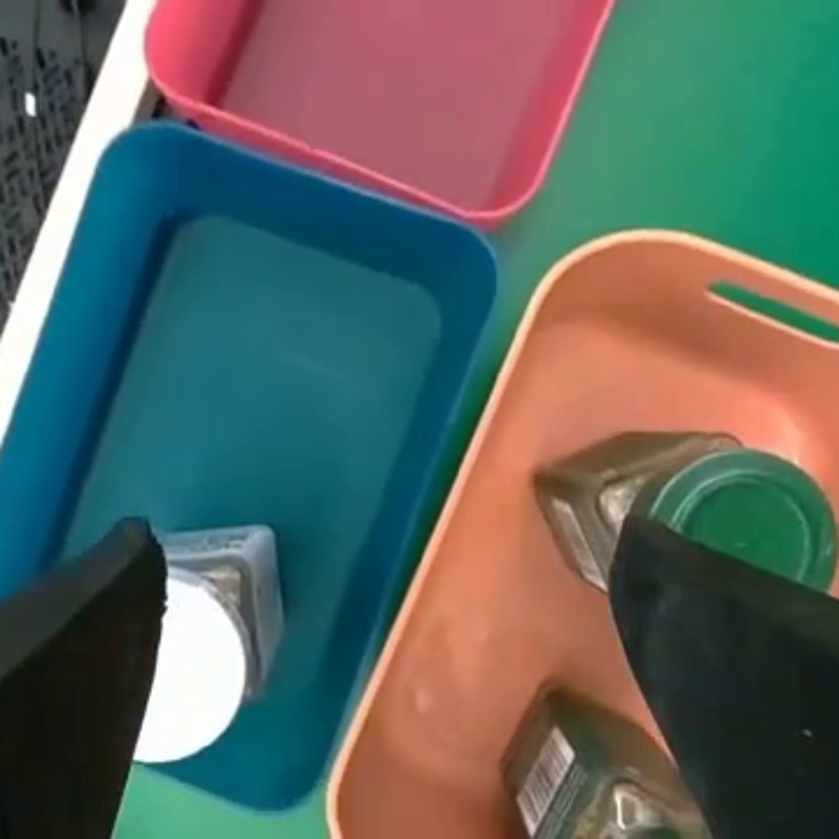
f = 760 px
Q1. How far do I need to slide sideways to line up with the blue bin located at column 255, row 353? Round it.
A1. left: 3 cm

Q2. is the gripper right of the green cap located at column 742, row 502
A2. no

Q3. By how much should the gripper move forward to bring its tips level with the blue bin located at column 255, row 353? Round it.
A3. 18 cm

Q4. How far from the camera would you say the green cap located at column 742, row 502 is? Round it.
A4. 17 cm

